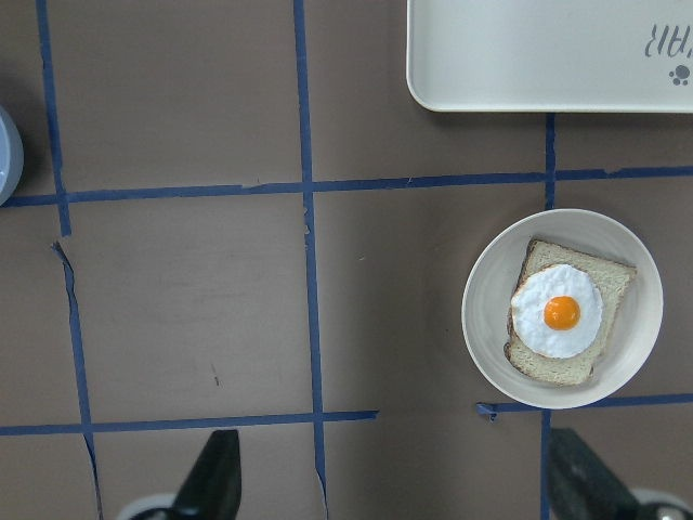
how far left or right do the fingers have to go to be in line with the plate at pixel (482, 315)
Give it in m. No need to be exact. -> Just about 0.12 meters right.
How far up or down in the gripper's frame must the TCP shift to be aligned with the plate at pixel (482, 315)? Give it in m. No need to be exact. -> You'd move 0.03 meters down.
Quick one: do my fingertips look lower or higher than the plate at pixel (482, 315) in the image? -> The fingertips are lower in the image.
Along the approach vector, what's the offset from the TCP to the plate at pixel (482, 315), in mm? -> About 345 millimeters along the axis.
